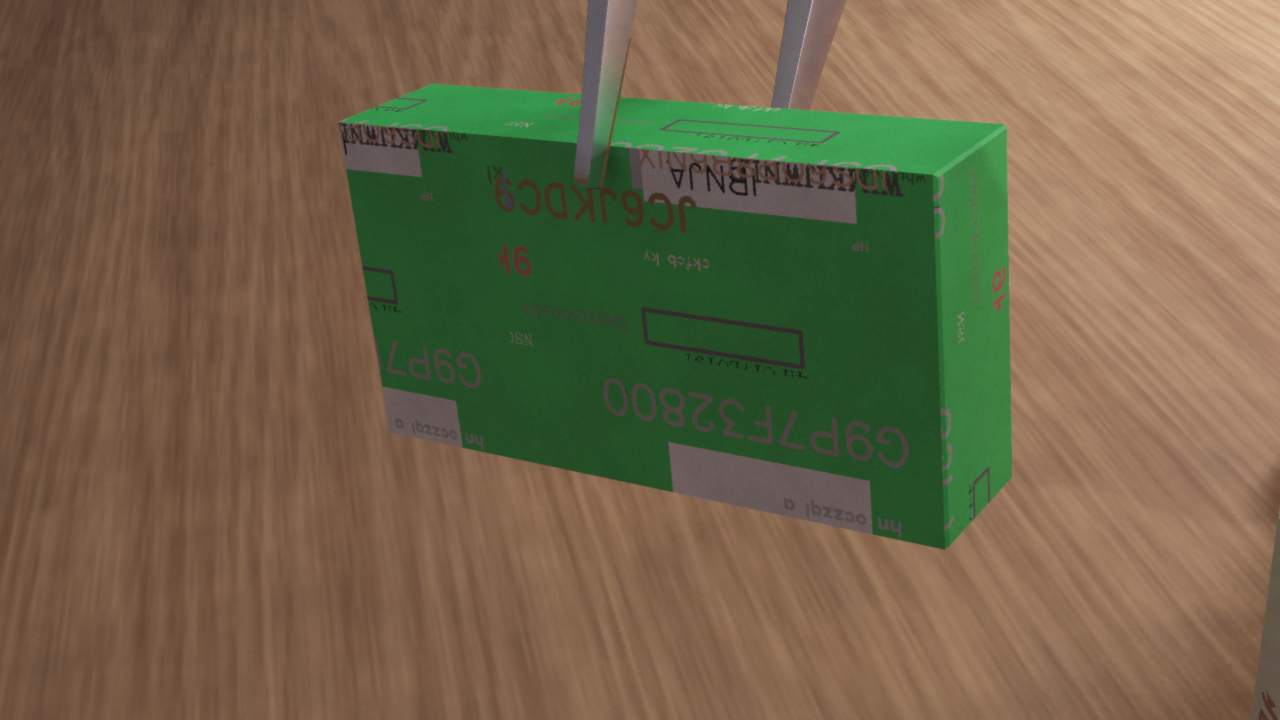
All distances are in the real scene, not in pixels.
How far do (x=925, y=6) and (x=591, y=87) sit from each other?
0.904 meters

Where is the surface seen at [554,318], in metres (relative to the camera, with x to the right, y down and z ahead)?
(-0.022, -0.011, 0.446)

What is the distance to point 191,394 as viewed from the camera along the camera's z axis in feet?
2.759

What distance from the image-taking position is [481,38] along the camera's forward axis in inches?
49.96

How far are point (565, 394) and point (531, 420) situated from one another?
1.6 cm

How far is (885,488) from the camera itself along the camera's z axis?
0.409m

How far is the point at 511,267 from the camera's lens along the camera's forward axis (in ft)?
1.468

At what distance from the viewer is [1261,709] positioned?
0.452 m

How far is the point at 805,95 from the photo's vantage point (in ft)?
1.610

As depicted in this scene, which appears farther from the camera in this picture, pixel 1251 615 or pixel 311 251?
pixel 311 251

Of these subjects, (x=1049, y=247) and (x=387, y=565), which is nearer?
(x=387, y=565)

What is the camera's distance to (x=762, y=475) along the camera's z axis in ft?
1.404

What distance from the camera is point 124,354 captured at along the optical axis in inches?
34.69

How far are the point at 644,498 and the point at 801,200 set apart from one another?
36.0cm

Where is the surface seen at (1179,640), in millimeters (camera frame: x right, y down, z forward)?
(195, 101, 634)

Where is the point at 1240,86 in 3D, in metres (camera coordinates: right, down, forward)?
(0.373, -0.170, 1.092)

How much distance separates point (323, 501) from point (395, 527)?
0.041 m

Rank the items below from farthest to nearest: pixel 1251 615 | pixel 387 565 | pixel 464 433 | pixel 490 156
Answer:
1. pixel 387 565
2. pixel 1251 615
3. pixel 464 433
4. pixel 490 156

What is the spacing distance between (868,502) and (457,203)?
0.130m

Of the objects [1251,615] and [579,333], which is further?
[1251,615]

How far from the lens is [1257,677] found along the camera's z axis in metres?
0.459

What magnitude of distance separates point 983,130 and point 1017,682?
0.283m

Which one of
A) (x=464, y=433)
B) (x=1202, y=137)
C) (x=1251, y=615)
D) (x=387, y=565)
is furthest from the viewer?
(x=1202, y=137)
